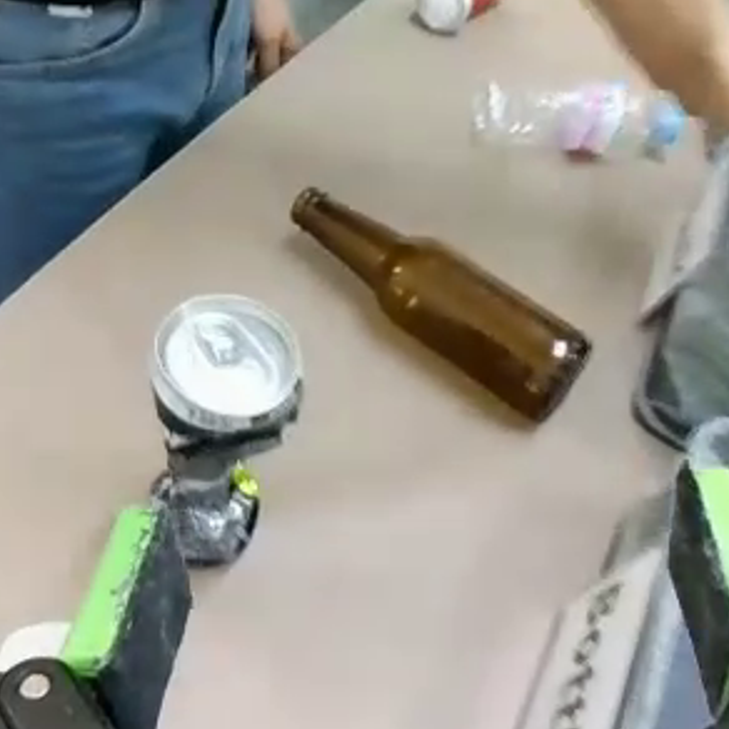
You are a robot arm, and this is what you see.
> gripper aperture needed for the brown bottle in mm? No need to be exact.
50 millimetres
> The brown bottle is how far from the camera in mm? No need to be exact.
485 millimetres
